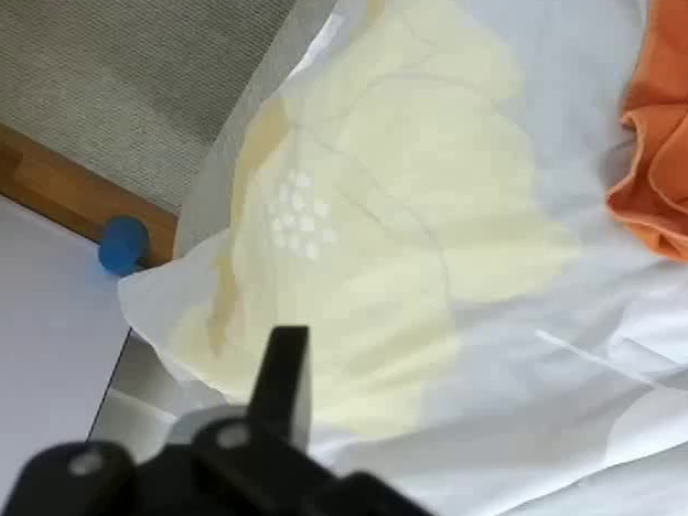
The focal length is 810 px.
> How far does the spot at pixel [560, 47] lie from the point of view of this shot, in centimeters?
57.2 centimeters
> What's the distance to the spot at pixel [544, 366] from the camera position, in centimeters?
68.7 centimeters
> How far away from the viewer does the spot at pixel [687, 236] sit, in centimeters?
58.2 centimeters
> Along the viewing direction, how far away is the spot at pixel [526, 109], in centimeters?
59.2 centimeters
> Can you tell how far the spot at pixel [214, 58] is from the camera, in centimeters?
124.4 centimeters
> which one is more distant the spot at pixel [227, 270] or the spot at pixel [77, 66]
the spot at pixel [77, 66]
